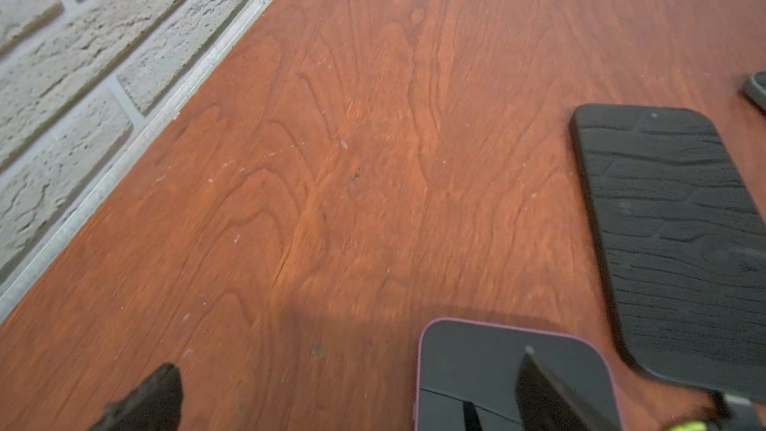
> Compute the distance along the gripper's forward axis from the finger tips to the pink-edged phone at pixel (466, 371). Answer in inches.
1 inch.
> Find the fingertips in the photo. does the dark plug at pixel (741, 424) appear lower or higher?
In the photo, the dark plug at pixel (741, 424) appears lower than the fingertips.
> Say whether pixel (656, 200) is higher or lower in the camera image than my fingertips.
Pixel (656, 200) is higher in the camera image.
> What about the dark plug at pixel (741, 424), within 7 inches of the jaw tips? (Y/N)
Y.
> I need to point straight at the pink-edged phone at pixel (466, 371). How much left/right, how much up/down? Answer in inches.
2 inches right, 1 inch down.
